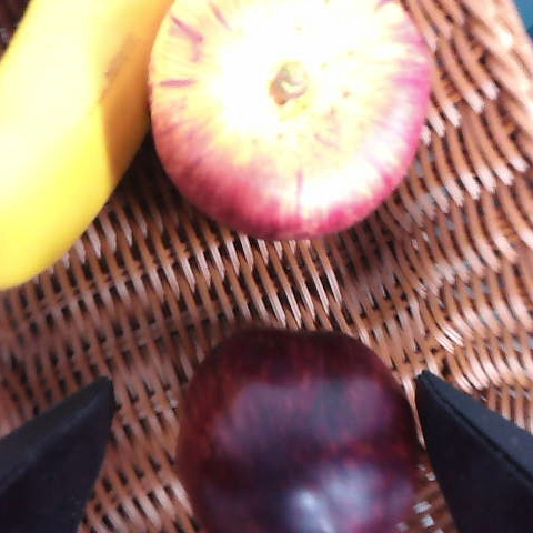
how far left-right is the apple @ (287, 111) relative to the hand
Measure in metres. Tell me briefly.
0.004m to the right or so.
In the gripper's own coordinates, how far up or down is the banana @ (24, 157) from its approach axis? Measure in metres. Tell me briefly.
Roughly 0.055m up.
How far off is the plum @ (293, 432) from the hand's fingertips? Measure in metres. Tell me briefly.
0.018m, roughly.
To get the apple @ (287, 111) straight ahead of the gripper, up or down in its camera view? Tell me briefly.
Camera frame says up.
What is the depth value of the banana @ (24, 157)? Measure in metres. Tell me briefly.
The banana @ (24, 157) sits about 0.108m away.
The banana @ (24, 157) is to the right of the end effector, true? Yes or no?
no
How far is the apple @ (287, 111) beyond where the jaws currently end, along the gripper axis? Measure in metres. Tell me briefly.
0.013m.
